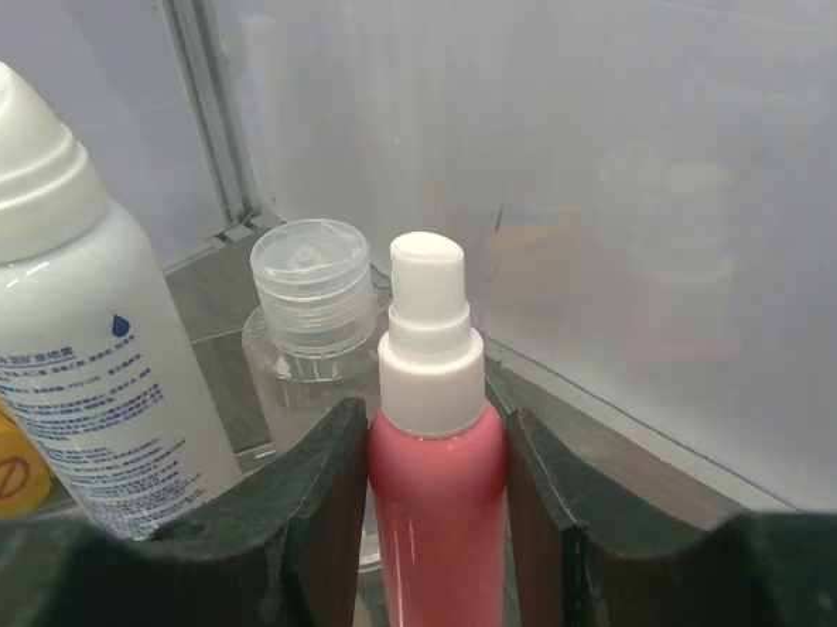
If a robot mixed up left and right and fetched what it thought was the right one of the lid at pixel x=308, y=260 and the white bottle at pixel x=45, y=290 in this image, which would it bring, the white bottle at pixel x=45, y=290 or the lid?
The white bottle.

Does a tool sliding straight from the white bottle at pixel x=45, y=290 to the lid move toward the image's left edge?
No.

